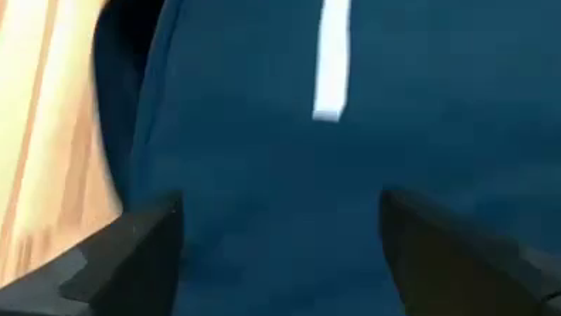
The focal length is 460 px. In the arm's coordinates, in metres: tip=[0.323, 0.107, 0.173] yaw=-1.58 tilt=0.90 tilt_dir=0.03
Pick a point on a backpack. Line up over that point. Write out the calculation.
Backpack: pixel (473, 85)
Spot straight below the gripper: (280, 292)
Error right in the image ≈ 0.091 m
Error up in the image ≈ 0.083 m
Image right, in the arm's axes = (cos(yaw), sin(yaw)) = (cos(-1.58), sin(-1.58)) = (-0.009, -1.000)
Image up, in the arm's axes = (-sin(yaw), cos(yaw)) = (1.000, -0.009)
Move = error right · image right + error up · image up = 0.091 · (-0.009, -1.000) + 0.083 · (1.000, -0.009) = (0.082, -0.092) m
New position = tip + move = (0.323, 0.107) + (0.082, -0.092) = (0.405, 0.015) m
Distance to move = √(0.082² + (-0.092)²) = 0.123 m
Lined up to begin with (within 0.02 m)? 0.123 ≥ 0.02, so no
